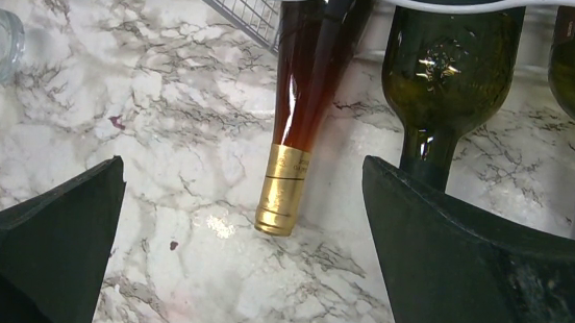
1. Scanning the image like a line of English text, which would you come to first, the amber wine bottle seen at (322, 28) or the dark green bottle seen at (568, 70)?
The amber wine bottle.
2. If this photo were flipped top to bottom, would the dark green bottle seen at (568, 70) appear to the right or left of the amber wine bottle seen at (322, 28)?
Right.
